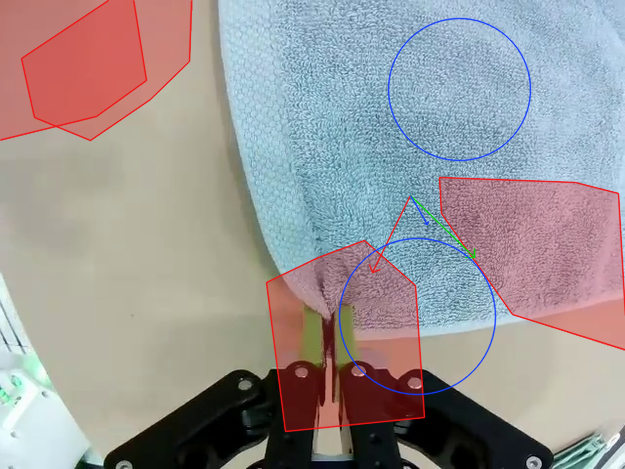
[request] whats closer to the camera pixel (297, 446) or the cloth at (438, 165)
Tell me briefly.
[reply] Pixel (297, 446) sits closer.
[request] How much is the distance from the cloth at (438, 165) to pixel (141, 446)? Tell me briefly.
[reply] 141 millimetres or so.
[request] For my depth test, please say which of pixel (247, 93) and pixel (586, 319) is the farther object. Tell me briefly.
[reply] It would be pixel (586, 319).
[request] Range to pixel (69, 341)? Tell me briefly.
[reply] 156 millimetres or so.
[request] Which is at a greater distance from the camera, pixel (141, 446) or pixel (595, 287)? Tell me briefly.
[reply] The farther one is pixel (595, 287).
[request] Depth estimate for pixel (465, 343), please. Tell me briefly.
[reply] Maybe 174 millimetres.
